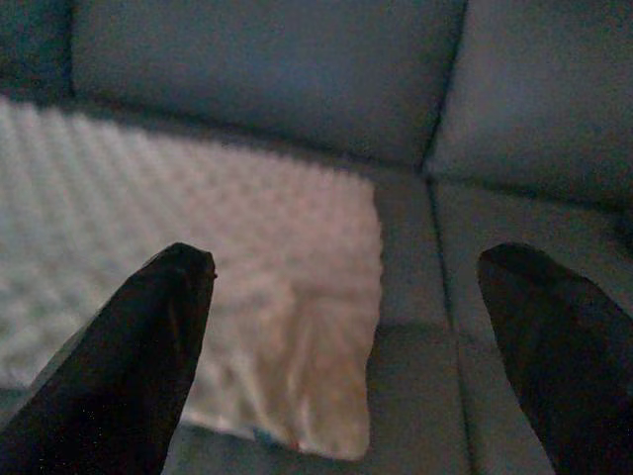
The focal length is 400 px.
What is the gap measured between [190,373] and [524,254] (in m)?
0.080

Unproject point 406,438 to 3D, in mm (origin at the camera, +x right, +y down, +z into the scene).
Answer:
(52, 119, 229)

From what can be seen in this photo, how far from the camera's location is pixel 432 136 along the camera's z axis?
0.522 meters

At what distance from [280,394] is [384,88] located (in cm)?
41.6

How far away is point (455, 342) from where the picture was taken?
0.963 ft

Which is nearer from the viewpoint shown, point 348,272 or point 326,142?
point 348,272

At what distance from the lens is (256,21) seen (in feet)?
1.567

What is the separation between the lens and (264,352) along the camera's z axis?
7.56 inches

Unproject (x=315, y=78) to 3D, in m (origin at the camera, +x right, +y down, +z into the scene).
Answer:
(-0.002, -0.191, 0.493)

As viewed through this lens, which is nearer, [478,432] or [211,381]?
[211,381]

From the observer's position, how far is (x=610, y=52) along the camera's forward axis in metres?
0.446

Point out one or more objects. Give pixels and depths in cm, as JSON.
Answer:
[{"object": "pillow", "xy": [198, 297], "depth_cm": 8.8}]

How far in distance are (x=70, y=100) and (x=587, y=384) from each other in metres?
0.592

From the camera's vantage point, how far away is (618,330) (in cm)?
6.4

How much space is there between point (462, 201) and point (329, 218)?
21.3cm

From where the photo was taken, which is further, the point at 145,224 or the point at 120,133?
the point at 120,133

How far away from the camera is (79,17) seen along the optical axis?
1.683 ft

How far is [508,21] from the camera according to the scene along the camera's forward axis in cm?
45.9
